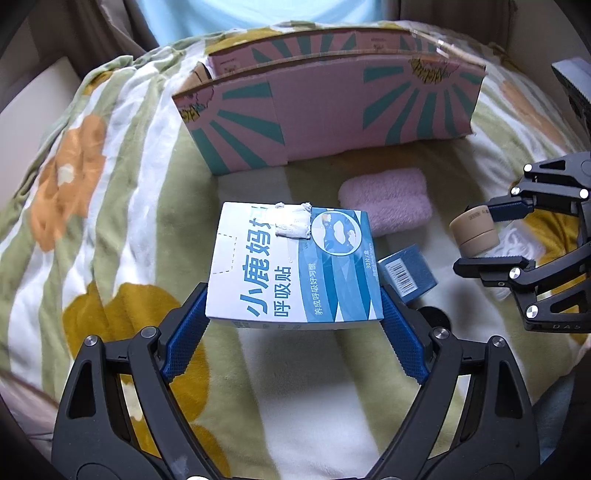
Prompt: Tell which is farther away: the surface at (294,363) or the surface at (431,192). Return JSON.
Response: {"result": "surface at (431,192)"}

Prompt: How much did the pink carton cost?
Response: I can't tell its cost from the photo.

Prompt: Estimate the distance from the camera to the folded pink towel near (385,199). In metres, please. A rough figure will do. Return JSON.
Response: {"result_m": 0.16}

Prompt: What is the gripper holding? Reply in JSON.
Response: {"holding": "white and blue box with Chinese text"}

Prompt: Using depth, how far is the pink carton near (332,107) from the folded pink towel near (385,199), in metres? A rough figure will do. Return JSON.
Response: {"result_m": 0.09}

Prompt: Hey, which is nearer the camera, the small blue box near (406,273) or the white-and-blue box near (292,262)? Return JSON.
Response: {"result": "white-and-blue box"}

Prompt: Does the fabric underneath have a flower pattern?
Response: Yes, it has large flowers on it.

